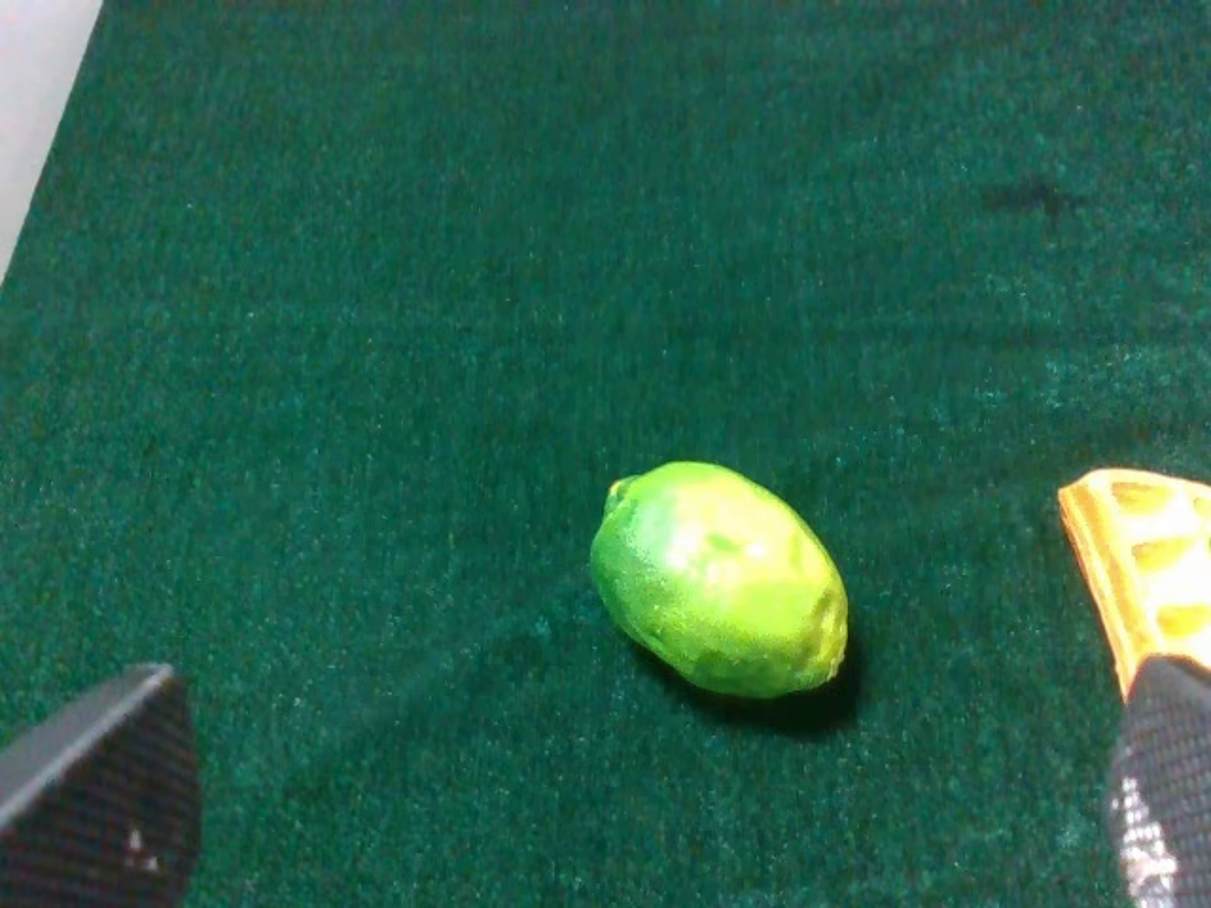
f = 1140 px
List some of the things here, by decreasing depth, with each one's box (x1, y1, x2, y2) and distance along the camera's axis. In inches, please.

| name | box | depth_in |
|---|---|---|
| yellow waffle | [1058, 469, 1211, 700] | 14.4 |
| green lime | [590, 462, 848, 698] | 13.1 |

